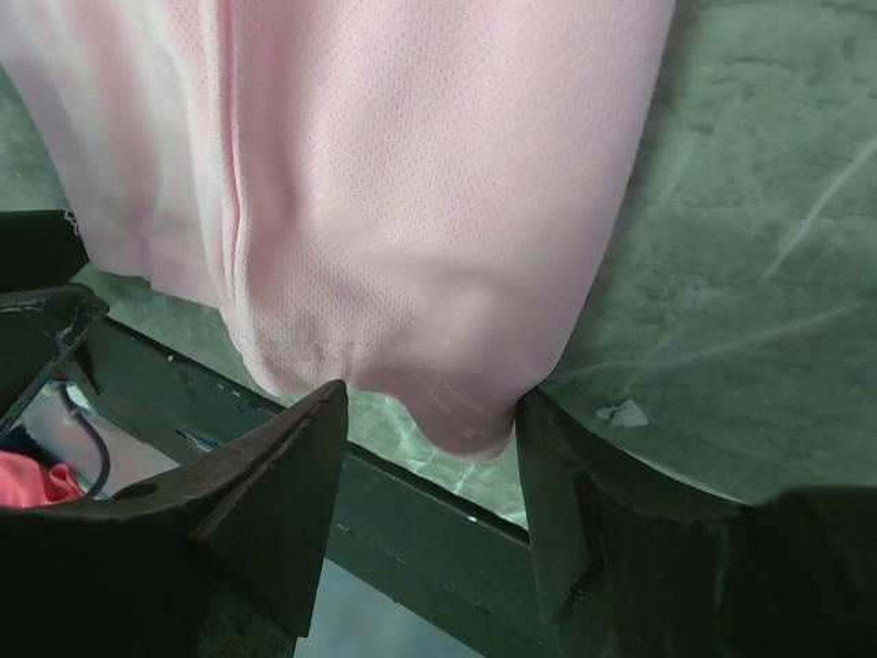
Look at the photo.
how much distance between gripper fingers and the pink cloth at [385, 181]

2.4 in

